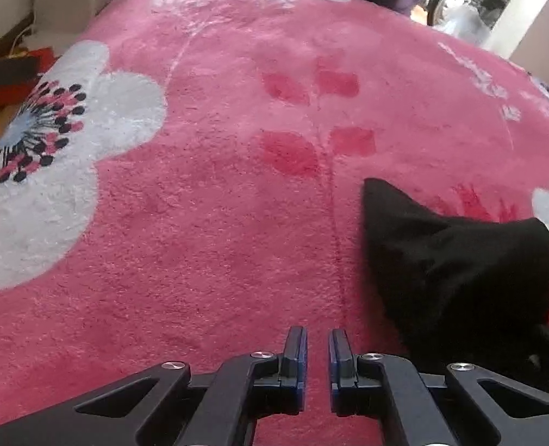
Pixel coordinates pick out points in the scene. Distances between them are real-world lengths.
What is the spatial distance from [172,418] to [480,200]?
0.33 m

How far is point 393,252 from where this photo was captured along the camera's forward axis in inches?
8.24

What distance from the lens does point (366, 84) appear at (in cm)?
39.4

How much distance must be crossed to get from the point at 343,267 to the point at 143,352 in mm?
124

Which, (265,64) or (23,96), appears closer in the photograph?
(265,64)

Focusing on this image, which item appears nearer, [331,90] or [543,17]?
[331,90]

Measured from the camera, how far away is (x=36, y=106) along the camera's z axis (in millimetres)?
264

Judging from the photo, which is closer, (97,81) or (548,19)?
(97,81)

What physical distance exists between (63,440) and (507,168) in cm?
44.8

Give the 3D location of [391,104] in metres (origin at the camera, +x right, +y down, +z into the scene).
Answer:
(0.116, -0.122, 0.387)

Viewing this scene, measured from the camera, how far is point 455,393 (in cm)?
8.0

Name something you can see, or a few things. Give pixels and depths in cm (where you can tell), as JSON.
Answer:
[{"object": "pink flowered blanket", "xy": [218, 167], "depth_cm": 25.8}, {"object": "black garment", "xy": [457, 270]}]

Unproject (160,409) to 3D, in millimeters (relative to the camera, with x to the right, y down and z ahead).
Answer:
(-25, 38, 76)

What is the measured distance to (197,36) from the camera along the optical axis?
1.188ft

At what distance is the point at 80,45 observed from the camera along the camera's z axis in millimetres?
326

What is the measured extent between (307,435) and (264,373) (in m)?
0.09

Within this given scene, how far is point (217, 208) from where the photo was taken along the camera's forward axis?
0.24 metres

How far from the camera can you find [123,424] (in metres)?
0.07
